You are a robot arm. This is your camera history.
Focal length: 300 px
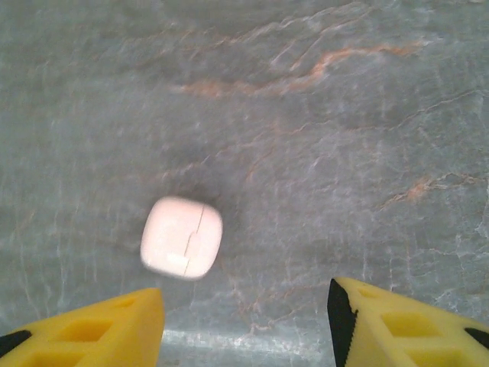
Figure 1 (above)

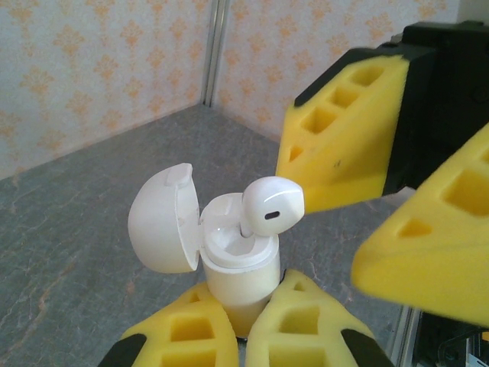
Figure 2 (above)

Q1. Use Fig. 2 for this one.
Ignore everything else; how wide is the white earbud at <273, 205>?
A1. 1.6 centimetres

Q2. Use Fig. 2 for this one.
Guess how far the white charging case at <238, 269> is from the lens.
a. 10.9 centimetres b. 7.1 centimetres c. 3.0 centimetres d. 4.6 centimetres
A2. b

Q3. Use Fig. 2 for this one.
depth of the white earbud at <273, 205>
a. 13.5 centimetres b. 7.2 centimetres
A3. b

